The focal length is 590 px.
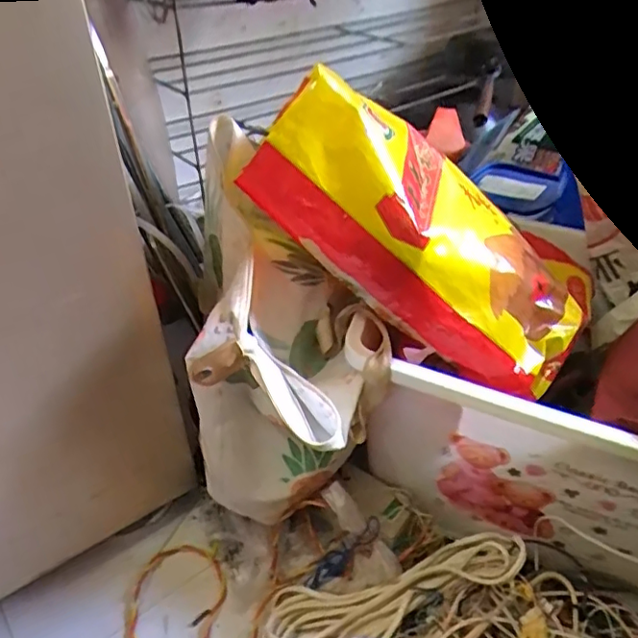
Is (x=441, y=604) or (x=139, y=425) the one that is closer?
(x=441, y=604)

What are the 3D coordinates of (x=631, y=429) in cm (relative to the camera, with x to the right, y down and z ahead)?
(30.4, 10.7, 57.1)

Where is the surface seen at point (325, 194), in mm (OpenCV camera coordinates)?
(6, -119, 563)

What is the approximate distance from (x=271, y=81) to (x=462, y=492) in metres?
1.407

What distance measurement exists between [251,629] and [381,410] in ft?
1.018

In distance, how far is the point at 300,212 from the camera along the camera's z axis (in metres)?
0.567

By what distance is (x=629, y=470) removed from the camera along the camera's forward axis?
22.95 inches

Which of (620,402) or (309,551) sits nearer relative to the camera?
(620,402)

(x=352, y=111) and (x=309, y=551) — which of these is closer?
(x=352, y=111)

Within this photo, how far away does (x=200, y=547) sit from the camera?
0.817 metres

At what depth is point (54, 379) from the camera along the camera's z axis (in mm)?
652

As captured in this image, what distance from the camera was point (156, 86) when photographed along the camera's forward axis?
1.188 m

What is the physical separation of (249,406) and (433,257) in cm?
27.5

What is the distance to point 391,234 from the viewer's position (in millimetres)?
590

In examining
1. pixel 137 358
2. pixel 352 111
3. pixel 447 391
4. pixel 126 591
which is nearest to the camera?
pixel 352 111

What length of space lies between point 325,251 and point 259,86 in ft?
4.139

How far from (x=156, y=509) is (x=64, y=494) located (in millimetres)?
140

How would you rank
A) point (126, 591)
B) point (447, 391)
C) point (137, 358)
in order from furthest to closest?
point (126, 591) > point (137, 358) > point (447, 391)

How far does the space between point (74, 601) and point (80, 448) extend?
216 millimetres

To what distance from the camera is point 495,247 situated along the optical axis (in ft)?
2.092

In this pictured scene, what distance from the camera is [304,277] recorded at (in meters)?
0.700

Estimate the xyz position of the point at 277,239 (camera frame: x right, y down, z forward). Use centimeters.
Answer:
(-5.1, -9.7, 71.7)

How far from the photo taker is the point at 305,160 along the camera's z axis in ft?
1.779
